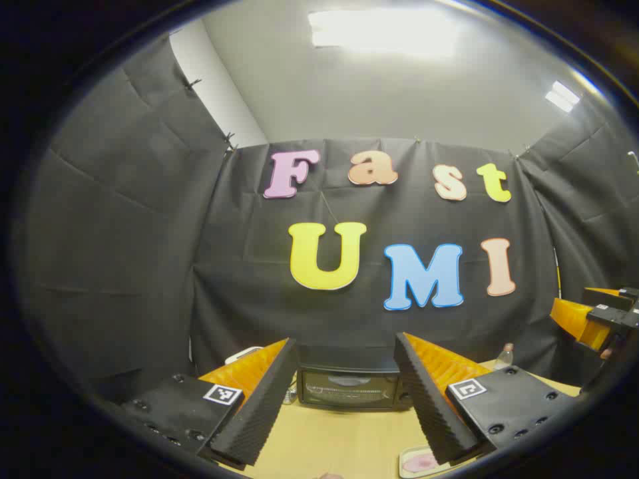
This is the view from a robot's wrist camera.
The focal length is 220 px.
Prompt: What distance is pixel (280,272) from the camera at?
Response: 96.2 centimetres.

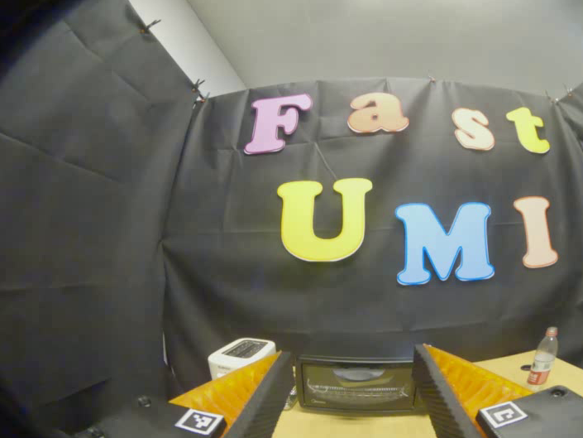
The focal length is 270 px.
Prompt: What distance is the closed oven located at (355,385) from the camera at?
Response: 49.7 centimetres.

